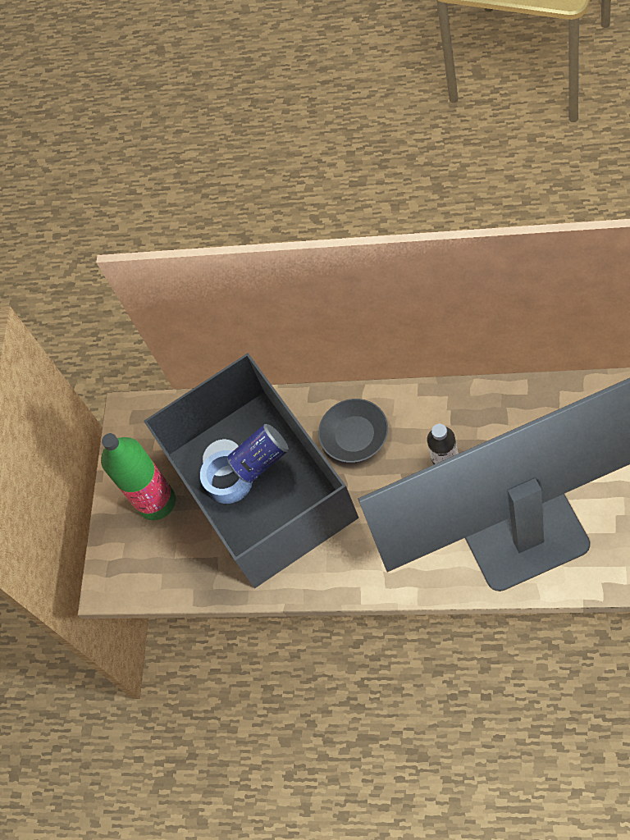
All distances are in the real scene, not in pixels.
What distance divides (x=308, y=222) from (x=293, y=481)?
135.7 cm

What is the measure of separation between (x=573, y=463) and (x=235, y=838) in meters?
1.373

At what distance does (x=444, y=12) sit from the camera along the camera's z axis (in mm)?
3542

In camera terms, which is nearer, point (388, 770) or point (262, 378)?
point (262, 378)

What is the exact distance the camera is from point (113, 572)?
8.607ft

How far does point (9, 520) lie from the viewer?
2.477 metres

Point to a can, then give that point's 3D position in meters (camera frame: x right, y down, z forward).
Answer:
[257, 453], at (-0.116, 0.068, 2.528)

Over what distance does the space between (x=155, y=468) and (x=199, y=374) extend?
30.60 inches

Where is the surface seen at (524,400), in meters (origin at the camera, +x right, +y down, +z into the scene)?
(0.443, -0.041, 2.626)

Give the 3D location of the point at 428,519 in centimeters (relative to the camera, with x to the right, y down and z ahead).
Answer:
(20.3, 17.8, 222.4)

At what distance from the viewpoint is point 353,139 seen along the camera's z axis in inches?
153.22

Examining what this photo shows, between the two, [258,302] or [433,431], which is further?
[258,302]

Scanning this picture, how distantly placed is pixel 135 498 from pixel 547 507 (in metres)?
0.839

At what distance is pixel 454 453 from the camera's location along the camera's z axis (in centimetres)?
254.9

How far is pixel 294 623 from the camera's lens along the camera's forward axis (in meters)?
3.226

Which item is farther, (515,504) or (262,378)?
(262,378)

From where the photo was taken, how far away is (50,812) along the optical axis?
312.3 centimetres

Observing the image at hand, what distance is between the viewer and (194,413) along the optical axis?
265.5 cm
